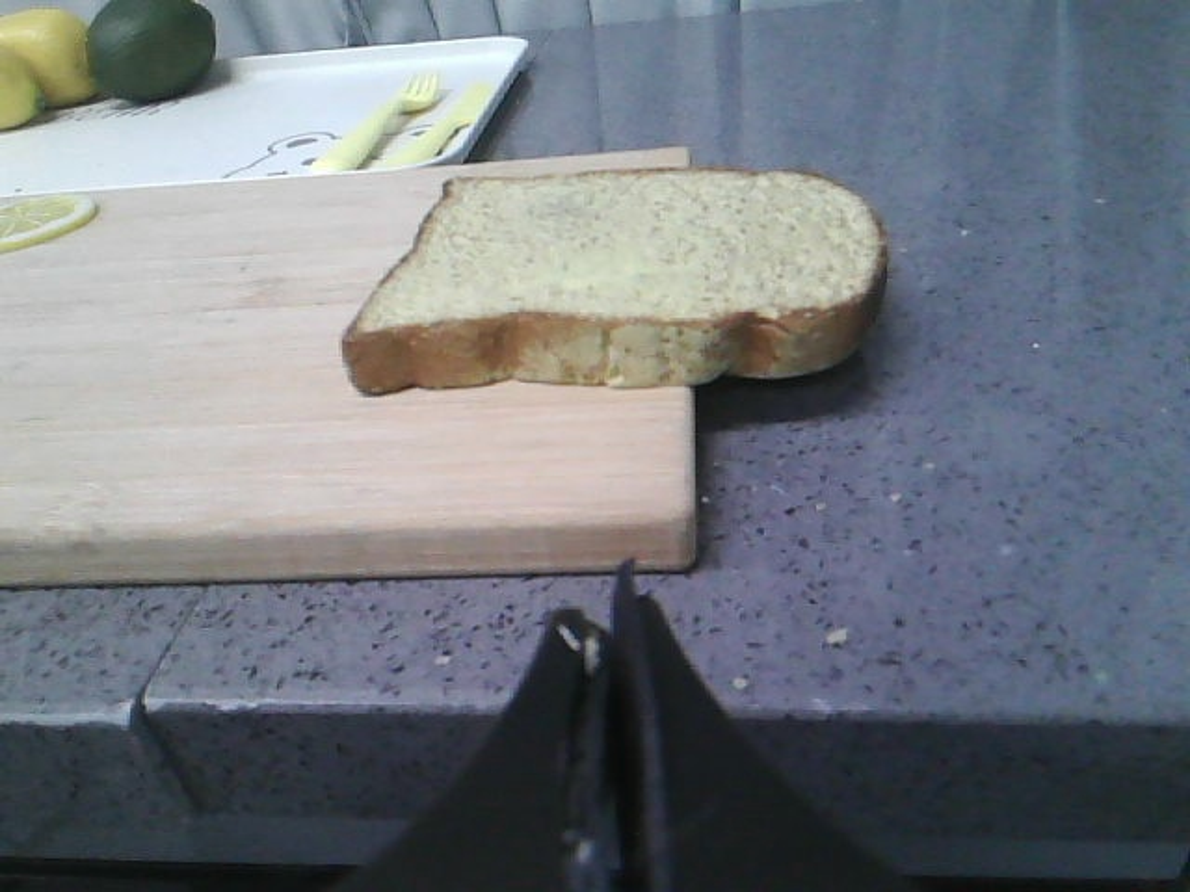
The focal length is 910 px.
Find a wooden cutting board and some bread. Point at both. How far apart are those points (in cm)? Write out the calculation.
Wooden cutting board: pixel (192, 441), depth ~ 23.9 cm
Bread: pixel (621, 277), depth ~ 25.6 cm
Gap in the image plane ~ 12.1 cm
Depth gap = 25.6 - 23.9 = 1.7 cm
Total distance = sqrt(gap in the image plane**2 + depth gap**2) = sqrt(12.1**2 + 1.7**2) = 12.2 cm
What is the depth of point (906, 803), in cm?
17.6
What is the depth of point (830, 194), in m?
0.29
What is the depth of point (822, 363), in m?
0.24
